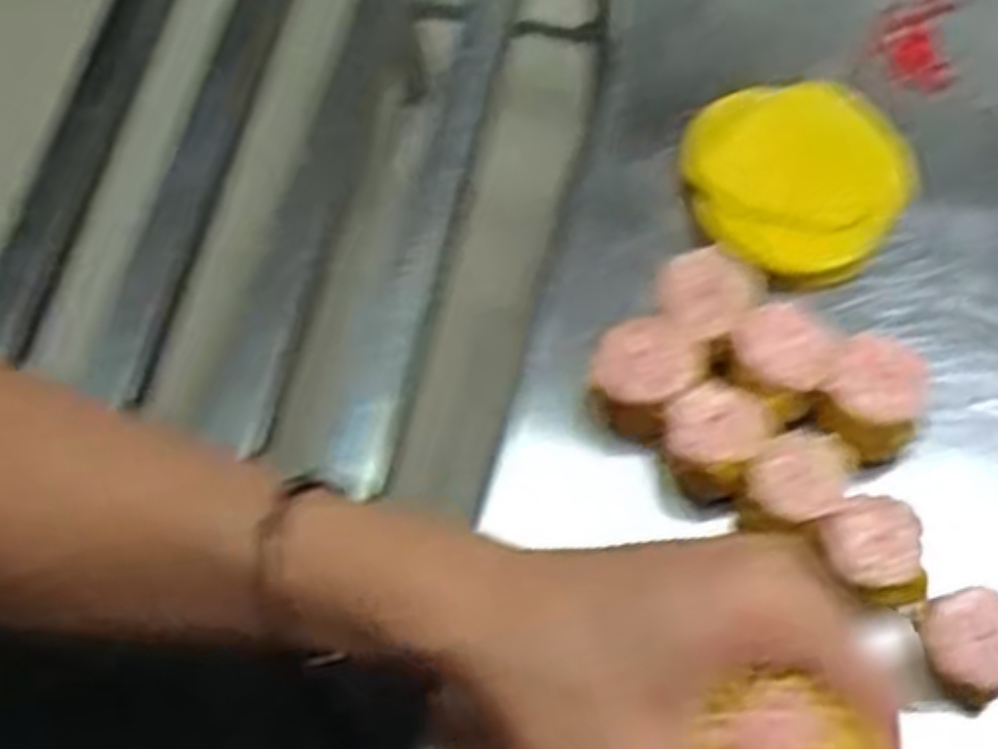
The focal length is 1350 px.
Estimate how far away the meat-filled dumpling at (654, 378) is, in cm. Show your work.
Endpoints: (687, 331), (609, 428)
Physical span ≈ 4.6 cm
Span in pixels = √((687 - 609)² + (428 - 331)²) = 124 px
Distance from the camera = focal length · physical span / span in pixels = 1350 · 4.6 / 124 = 50.1 cm
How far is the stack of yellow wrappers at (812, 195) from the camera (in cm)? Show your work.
Endpoints: (679, 179), (918, 179)
Physical span ≈ 9.7 cm
Span in pixels = 918 - 679 = 239 px
Distance from the camera = focal length · physical span / span in pixels = 1350 · 9.7 / 239 = 54.8 cm
